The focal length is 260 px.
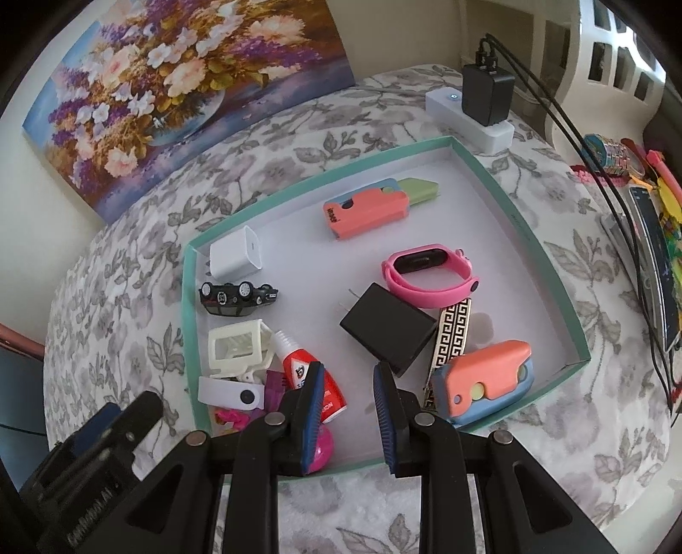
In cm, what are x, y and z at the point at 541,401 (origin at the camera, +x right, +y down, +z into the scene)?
(14.4, 7.4, 14.3)

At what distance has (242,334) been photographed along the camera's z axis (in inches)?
7.09

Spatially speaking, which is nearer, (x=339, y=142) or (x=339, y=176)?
(x=339, y=176)

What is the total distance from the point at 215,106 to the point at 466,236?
41.5 centimetres

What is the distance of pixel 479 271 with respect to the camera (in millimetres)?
184

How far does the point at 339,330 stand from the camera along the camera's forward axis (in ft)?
0.640

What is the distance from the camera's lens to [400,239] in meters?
0.208

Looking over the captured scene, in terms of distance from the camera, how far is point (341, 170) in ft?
0.718

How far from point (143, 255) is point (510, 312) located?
0.454 metres

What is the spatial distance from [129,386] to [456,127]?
1.670 feet

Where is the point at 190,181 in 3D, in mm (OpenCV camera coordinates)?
(-246, -187, 331)

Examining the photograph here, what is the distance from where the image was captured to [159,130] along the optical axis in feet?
0.954

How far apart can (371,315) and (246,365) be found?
93 millimetres

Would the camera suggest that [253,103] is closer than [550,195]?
No

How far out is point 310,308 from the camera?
0.678ft

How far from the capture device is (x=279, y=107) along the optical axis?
33.2 centimetres

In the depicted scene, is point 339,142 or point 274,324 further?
point 339,142

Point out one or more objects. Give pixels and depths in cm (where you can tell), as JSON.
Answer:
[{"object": "black charger", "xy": [390, 328], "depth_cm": 15.8}, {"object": "glue tube", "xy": [307, 375]}]
